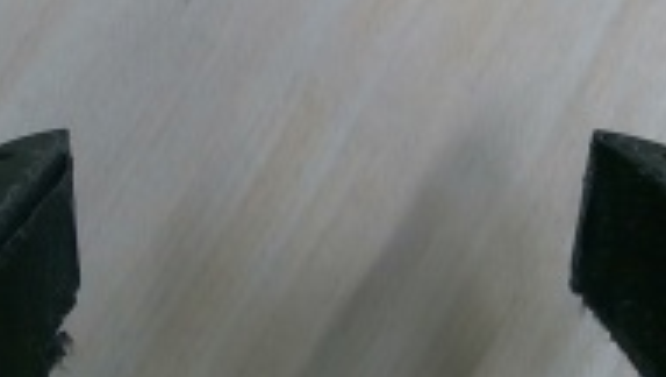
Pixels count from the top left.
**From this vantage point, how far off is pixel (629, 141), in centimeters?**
Maybe 9.7 cm.

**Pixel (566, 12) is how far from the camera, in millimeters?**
135 mm.

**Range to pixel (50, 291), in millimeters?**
That's 87 mm.

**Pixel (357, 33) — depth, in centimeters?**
Pixel (357, 33) sits about 13.3 cm away.

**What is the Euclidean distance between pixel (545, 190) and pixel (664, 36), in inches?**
I'd say 1.4 in.

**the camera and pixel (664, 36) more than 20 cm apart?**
no

